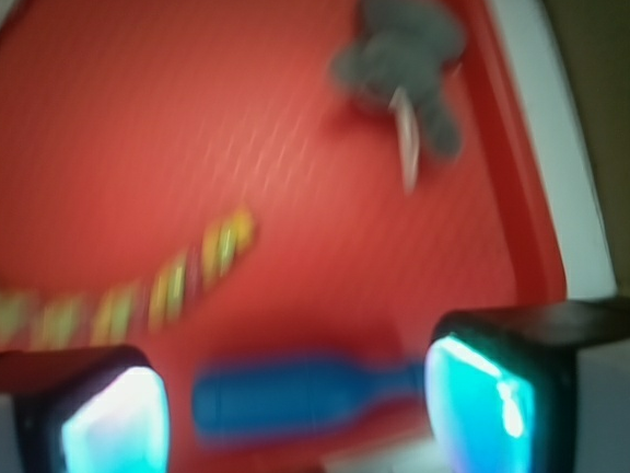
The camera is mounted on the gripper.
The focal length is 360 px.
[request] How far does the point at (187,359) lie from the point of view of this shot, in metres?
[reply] 0.182 metres
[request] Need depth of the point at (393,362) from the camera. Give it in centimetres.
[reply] 17.7 centimetres
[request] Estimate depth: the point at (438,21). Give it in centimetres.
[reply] 18.1 centimetres
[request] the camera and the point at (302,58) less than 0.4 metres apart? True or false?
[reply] true
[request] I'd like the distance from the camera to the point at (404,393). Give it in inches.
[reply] 6.7 inches
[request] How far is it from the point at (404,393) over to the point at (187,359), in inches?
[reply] 4.3 inches
